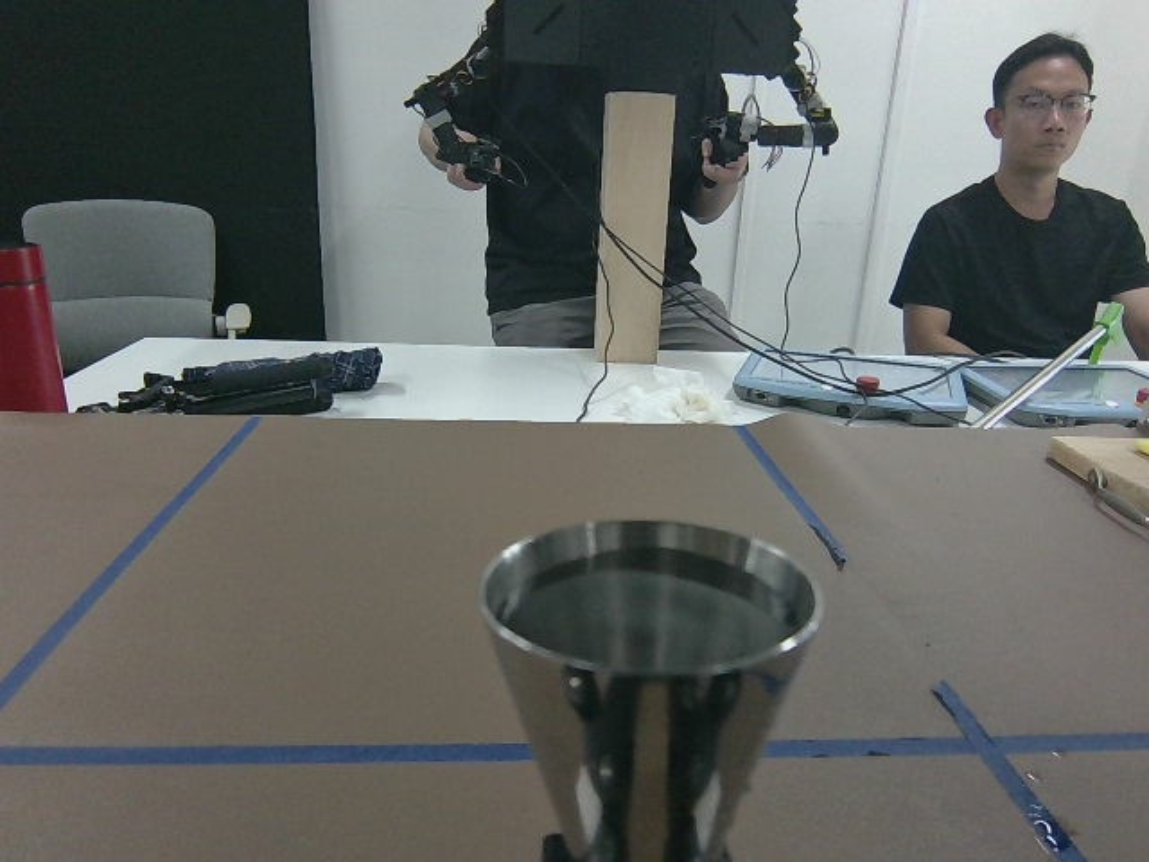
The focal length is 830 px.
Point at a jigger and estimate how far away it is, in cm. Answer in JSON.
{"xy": [652, 638], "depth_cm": 18.9}
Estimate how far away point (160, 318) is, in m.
2.18
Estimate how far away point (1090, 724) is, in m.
0.35
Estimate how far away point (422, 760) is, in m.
0.32
